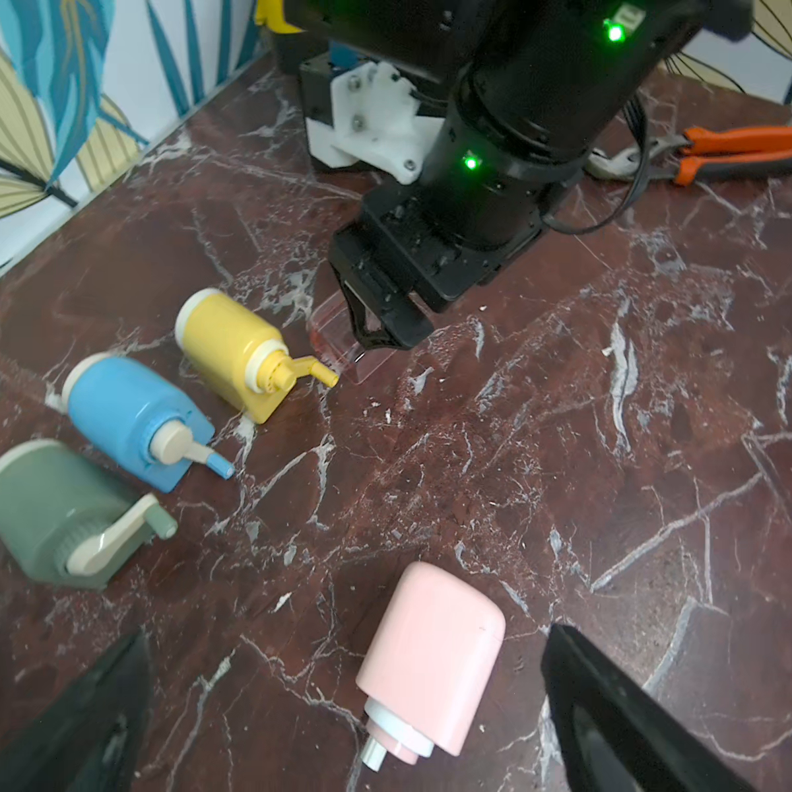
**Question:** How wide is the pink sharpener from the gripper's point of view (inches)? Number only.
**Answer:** 2.1

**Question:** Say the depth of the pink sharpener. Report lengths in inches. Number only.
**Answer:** 8.2

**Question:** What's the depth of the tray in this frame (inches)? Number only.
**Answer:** 14.9

